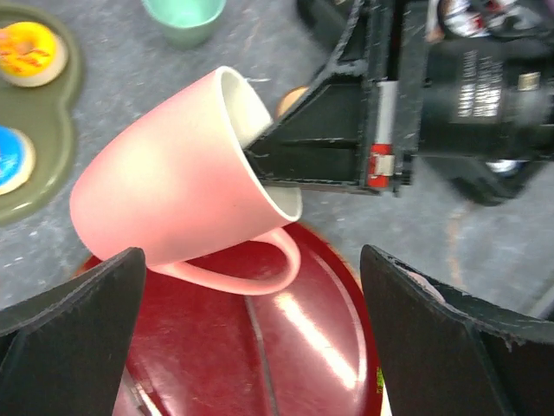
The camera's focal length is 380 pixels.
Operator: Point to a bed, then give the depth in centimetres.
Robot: Bed not found
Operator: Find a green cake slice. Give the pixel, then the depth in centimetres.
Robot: No green cake slice in this image
